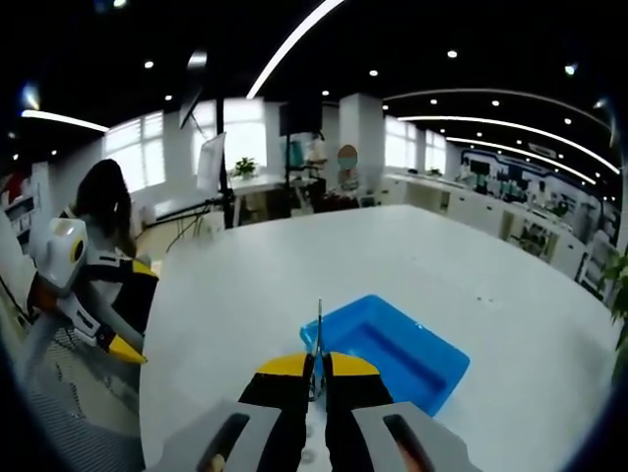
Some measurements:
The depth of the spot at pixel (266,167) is 4.23 meters.
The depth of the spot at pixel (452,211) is 2.22 meters.
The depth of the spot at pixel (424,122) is 4.93 meters.
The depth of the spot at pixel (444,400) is 0.12 meters.
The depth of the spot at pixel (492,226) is 1.73 meters.
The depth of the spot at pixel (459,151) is 5.11 meters.
